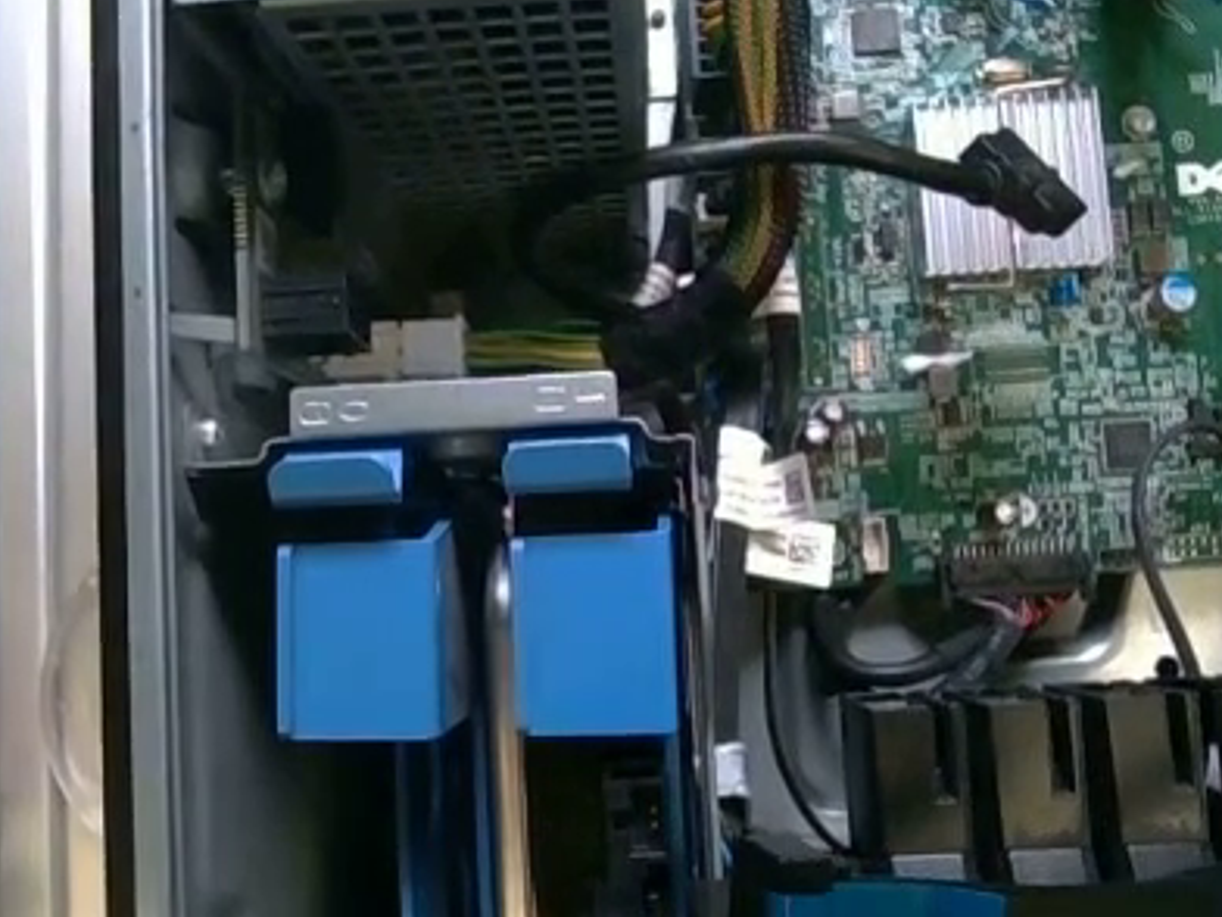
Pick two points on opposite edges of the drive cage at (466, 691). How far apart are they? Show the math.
Actual span ~ 5.9 cm
Endpoints: (278, 734), (706, 637)
Apparent span = sqrt((706 - 278)**2 + (734 - 637)**2) = 439 px
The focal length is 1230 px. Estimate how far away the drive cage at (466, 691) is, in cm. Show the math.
Depth = focal length * actual span / apparent span = 1230 * 5.9 / 439 = 16.5 cm
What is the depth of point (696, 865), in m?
0.164
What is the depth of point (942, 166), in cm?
22.4
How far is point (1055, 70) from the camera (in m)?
0.301
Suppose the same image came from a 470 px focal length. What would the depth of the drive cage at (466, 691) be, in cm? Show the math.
Depth = focal length * actual span / apparent span = 470 * 5.9 / 439 = 6.3 cm
